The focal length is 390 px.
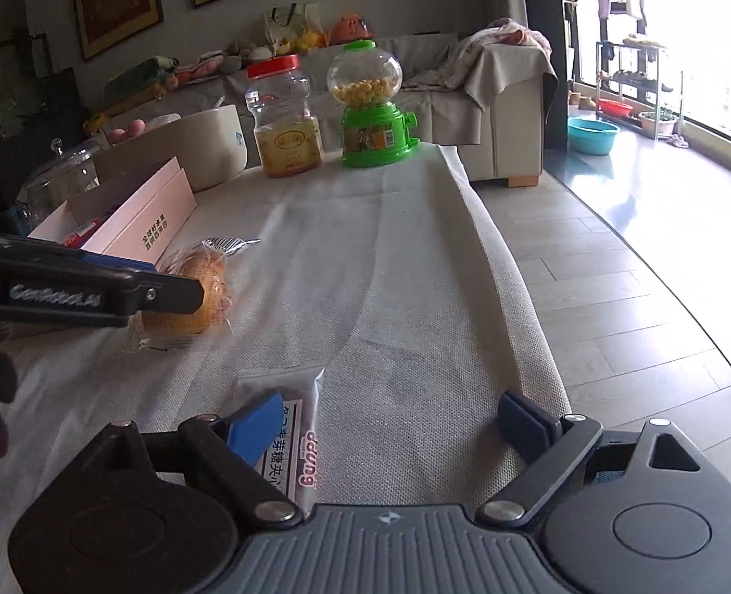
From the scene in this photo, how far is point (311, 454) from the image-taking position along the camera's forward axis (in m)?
0.151

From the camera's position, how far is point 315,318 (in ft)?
0.735

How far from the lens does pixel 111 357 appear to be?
0.746 ft

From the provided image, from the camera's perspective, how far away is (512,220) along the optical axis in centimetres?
135.6

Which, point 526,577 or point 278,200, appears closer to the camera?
point 526,577

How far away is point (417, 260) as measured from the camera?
0.839 ft

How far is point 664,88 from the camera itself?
2000mm

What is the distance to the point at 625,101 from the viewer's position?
8.612ft

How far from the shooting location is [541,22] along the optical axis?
57.37 inches

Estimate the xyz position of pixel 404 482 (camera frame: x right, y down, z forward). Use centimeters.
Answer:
(1.4, 7.0, 13.4)

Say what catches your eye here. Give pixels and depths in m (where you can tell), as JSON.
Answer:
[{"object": "flat clear snack packet", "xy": [293, 422]}, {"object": "cream tub", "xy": [197, 143], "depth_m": 0.437}, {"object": "clear glass dome", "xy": [64, 169]}]

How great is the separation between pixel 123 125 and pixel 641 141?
3482mm

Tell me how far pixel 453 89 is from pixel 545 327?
1073 mm

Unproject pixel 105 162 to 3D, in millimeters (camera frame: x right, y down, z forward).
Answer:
(-383, -197, 450)

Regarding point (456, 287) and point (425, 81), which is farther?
point (425, 81)

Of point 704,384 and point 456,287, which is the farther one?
point 704,384

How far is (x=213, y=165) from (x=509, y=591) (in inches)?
20.46

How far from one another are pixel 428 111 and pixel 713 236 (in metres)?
1.298
